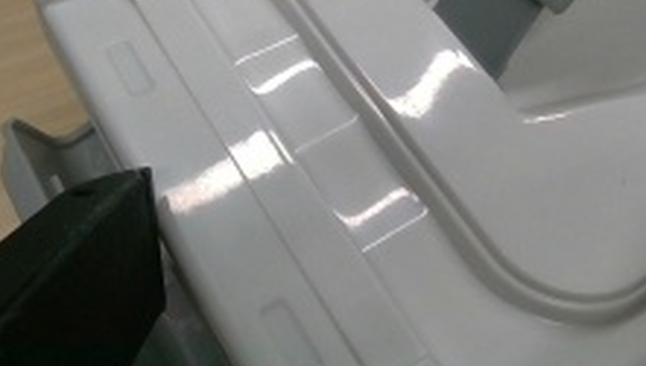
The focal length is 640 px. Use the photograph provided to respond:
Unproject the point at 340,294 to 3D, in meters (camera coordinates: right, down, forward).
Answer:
(0.003, 0.017, 0.095)

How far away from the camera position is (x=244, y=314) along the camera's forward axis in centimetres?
9.4

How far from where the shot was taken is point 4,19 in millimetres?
291

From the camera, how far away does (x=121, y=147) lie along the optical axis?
0.350 ft

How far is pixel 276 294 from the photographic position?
9.5cm

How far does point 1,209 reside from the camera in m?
0.247

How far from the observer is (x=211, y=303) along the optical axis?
9.5cm

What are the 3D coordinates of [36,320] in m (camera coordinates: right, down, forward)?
(-0.029, 0.014, 0.069)

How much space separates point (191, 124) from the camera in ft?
0.359

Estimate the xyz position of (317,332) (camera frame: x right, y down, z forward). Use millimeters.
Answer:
(-1, 22, 93)

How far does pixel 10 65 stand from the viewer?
279 millimetres

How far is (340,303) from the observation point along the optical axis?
0.311 ft
